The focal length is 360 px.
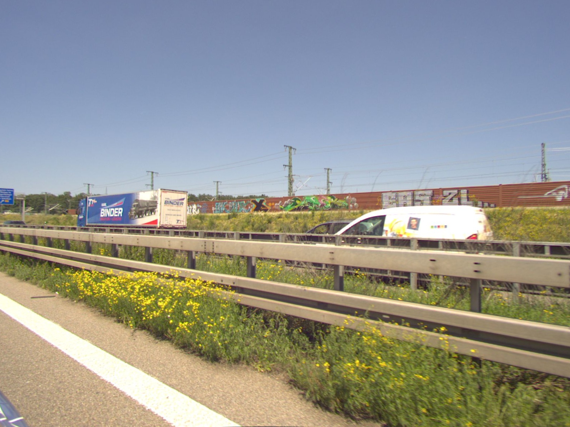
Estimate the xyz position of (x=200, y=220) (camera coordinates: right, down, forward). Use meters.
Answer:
(-6.51, 0.50, 27.02)

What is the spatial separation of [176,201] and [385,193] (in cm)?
2325

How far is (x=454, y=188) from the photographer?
34867mm

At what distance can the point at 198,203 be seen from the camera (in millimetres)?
27135

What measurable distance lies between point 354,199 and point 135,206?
78.5 ft

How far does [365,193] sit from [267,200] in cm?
1498

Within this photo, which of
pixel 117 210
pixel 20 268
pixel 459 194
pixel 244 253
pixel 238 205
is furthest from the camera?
pixel 238 205

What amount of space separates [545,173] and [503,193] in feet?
111

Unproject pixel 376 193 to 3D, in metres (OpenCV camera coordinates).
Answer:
(10.09, -2.17, 39.80)

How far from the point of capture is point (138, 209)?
2876 centimetres

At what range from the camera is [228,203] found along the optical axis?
2175 inches

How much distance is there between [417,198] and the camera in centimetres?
3701

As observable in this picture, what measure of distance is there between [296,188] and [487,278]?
59442 mm

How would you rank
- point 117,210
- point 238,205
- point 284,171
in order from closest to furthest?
point 117,210, point 238,205, point 284,171

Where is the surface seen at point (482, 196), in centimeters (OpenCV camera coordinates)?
(1799, -151, 3340)

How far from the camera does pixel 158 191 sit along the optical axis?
26.9 metres

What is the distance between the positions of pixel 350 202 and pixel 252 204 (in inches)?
623

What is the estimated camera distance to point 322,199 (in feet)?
145

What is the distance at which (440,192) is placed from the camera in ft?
117

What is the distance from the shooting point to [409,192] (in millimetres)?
37499

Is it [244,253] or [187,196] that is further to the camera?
[187,196]

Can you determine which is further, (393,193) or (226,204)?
(226,204)

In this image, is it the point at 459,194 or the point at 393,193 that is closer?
the point at 459,194
